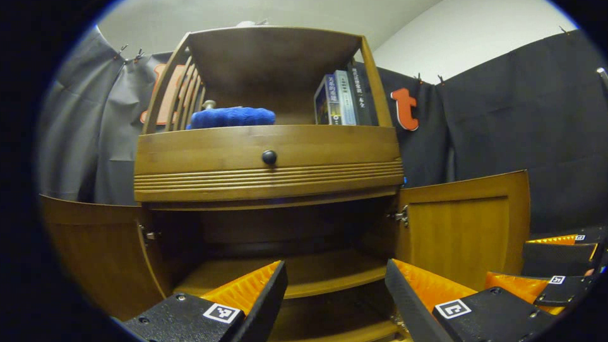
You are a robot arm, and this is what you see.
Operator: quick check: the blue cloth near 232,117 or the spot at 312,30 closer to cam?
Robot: The blue cloth near 232,117.
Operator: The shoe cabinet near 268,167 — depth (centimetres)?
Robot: 33.2 centimetres.
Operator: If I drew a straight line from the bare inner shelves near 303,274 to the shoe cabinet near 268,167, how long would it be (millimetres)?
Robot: 310 millimetres.
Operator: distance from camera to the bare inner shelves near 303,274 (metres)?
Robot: 0.429 metres.
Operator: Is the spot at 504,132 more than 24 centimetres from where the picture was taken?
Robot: Yes.
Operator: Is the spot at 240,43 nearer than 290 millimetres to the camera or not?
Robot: No.
